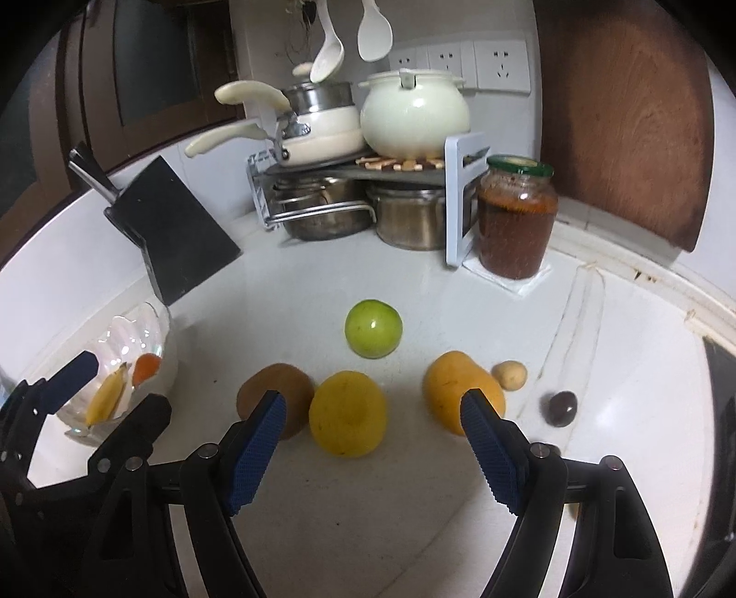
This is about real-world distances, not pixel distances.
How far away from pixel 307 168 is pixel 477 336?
0.338 metres

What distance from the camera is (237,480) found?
0.213ft

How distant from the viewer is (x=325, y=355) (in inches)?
10.73

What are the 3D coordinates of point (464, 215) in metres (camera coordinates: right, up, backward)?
(0.109, 0.119, -0.305)

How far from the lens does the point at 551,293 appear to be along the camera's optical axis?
303 millimetres

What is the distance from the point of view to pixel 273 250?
47.7 cm

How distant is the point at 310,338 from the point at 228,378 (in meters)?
0.098

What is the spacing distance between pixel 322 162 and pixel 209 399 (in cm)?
36.2

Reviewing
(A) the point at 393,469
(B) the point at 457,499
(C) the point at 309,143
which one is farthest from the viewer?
(C) the point at 309,143

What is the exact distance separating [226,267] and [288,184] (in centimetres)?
18.4

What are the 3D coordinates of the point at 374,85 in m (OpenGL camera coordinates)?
(0.003, 0.307, -0.284)

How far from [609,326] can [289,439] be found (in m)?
0.359

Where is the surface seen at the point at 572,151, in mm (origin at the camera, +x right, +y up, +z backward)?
(270, 223, -260)

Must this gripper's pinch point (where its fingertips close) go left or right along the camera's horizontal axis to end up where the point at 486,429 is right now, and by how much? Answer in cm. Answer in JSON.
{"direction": "right", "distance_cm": 3.8}

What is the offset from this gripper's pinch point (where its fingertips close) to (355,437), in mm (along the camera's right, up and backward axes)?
(-11, -40, -39)

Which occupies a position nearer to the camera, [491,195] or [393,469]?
[393,469]

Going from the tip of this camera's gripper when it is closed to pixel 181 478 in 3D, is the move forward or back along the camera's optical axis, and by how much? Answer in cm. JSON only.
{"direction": "back", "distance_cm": 7.3}

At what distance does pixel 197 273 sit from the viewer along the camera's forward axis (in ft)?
1.352

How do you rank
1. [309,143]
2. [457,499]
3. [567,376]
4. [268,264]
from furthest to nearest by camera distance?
[268,264] → [309,143] → [567,376] → [457,499]

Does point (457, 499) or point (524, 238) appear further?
point (524, 238)

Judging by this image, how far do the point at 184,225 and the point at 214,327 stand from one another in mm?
184

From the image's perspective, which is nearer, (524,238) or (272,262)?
(524,238)

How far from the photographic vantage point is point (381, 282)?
35.8 cm

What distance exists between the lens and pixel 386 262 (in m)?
0.395

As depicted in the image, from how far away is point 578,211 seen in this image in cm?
33.0

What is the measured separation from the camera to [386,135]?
1.037ft

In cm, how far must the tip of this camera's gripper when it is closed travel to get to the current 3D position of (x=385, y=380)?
11.5
